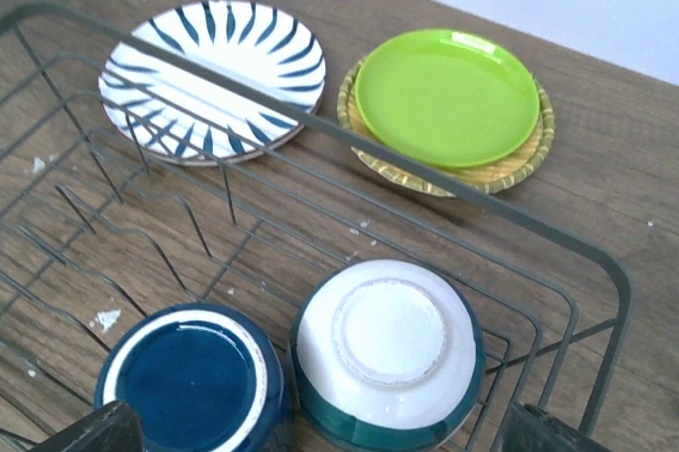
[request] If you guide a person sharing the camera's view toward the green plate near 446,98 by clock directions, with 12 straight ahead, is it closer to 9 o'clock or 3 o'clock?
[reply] 3 o'clock
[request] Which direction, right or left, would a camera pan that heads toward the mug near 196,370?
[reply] left
